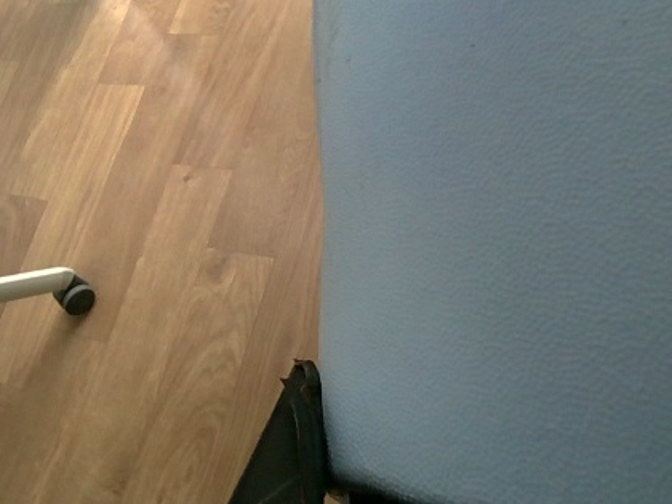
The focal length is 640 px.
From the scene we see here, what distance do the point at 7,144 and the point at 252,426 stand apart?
63.6cm

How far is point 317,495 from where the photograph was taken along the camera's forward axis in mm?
67

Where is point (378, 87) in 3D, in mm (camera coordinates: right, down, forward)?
(5, -20, 79)

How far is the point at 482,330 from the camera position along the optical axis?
0.067m

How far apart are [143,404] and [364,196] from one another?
73.2 cm

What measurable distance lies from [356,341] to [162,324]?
74.3cm

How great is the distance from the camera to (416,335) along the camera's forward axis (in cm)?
7.1

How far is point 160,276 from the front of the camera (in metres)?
0.813

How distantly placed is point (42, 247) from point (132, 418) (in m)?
0.306

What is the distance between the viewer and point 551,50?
6.7 cm

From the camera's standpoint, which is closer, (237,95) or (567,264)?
(567,264)

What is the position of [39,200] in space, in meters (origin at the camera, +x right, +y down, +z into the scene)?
(-0.446, -0.077, 0.919)

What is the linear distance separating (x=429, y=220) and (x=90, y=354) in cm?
80.8

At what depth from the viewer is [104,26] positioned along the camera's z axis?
1022mm

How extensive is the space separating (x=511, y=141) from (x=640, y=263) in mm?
17

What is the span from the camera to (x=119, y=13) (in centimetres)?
102.4

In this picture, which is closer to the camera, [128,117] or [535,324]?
[535,324]

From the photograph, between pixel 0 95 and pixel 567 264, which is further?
pixel 0 95

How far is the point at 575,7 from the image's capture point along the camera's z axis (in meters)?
0.066

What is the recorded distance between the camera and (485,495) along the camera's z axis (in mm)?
66

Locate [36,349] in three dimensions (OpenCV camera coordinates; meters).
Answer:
(-0.405, 0.132, 0.827)
